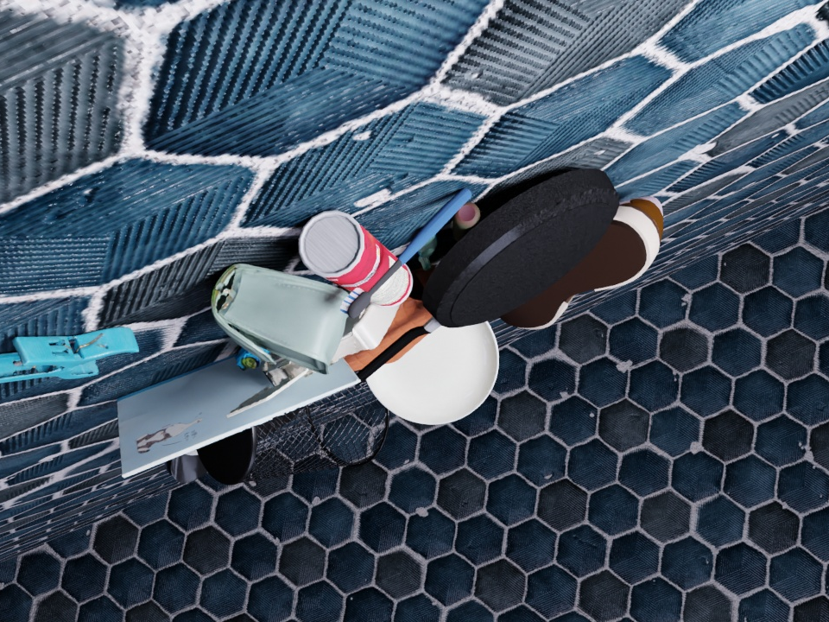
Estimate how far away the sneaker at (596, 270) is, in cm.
104.3
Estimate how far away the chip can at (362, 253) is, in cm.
68.4
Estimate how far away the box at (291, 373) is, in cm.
80.0
